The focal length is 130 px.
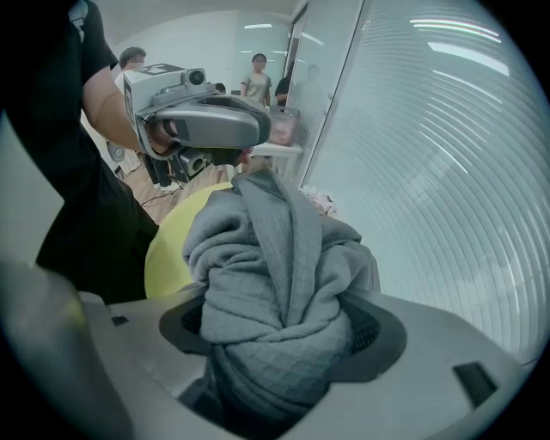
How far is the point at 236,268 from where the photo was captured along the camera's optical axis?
7.8 centimetres

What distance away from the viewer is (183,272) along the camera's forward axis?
370mm

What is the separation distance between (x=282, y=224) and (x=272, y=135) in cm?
99.0

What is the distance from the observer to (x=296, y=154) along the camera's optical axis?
92.7cm

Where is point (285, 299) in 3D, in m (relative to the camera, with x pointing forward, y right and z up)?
(0.070, 0.005, -0.047)

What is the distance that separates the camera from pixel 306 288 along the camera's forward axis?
72 millimetres

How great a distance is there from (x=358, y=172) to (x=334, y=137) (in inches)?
10.16

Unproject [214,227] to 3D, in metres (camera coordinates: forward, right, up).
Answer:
(0.093, -0.048, -0.005)

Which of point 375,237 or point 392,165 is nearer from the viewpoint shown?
point 392,165

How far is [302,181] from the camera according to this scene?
3.040ft

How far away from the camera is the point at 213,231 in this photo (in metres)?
0.093

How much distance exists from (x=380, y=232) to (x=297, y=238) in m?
0.427

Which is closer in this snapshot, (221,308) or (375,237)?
(221,308)

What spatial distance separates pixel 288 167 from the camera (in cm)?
102.3

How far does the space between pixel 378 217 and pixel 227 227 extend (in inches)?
18.29

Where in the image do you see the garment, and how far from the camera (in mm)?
(275,259), 79 mm

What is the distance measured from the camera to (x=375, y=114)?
12.13 inches

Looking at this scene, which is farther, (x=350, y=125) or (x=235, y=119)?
(x=350, y=125)
